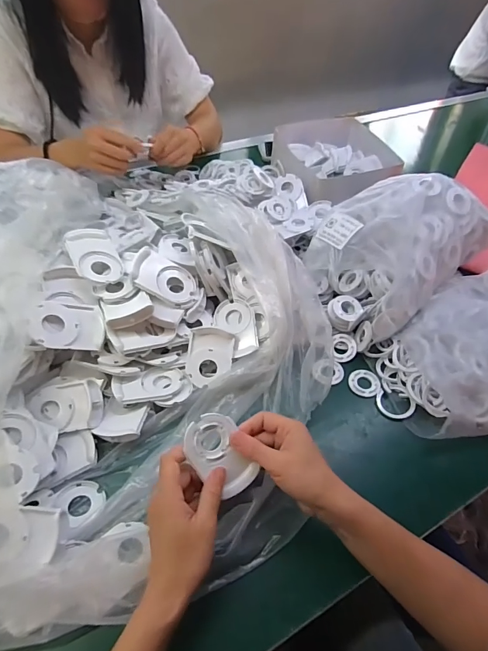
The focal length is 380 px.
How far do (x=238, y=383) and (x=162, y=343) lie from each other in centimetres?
11.1

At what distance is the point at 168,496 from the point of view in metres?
0.336

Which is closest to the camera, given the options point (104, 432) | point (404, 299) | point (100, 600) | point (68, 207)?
point (100, 600)

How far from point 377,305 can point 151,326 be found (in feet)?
1.024

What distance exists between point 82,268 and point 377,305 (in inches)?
15.47

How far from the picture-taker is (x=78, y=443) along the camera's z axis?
454 mm

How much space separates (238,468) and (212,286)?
0.276 m

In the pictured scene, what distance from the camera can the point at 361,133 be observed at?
877mm

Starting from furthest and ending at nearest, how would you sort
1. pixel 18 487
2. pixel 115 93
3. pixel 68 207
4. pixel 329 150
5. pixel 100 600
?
pixel 115 93 > pixel 329 150 > pixel 68 207 > pixel 18 487 > pixel 100 600

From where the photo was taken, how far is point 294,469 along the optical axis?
1.127 feet

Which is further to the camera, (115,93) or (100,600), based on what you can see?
(115,93)

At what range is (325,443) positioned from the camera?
1.554 feet

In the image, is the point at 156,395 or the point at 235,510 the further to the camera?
the point at 156,395

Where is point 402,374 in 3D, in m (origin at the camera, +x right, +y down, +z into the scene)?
(0.225, 0.071, 0.524)

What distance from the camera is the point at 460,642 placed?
0.977 ft

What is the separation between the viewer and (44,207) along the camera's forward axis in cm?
52.0

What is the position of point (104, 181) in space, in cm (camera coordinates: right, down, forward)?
(-28.0, -28.6, 83.8)

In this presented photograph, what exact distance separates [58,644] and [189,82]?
1.076m

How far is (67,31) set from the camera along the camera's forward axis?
856 millimetres

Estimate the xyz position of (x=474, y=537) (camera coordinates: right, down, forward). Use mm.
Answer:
(436, 401, 660)

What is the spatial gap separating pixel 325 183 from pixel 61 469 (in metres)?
0.646

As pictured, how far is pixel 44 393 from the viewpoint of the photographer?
1.572 feet

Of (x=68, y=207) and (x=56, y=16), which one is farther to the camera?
(x=56, y=16)
